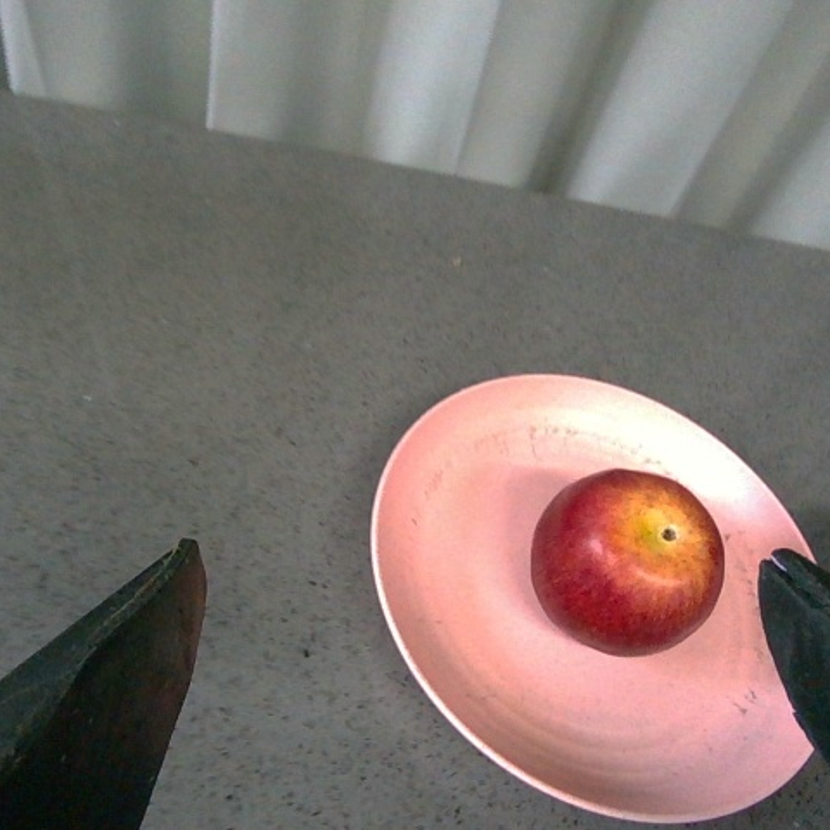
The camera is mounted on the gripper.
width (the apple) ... 0.08 m.
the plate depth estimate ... 0.30 m.
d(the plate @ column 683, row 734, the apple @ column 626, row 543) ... 0.09 m.
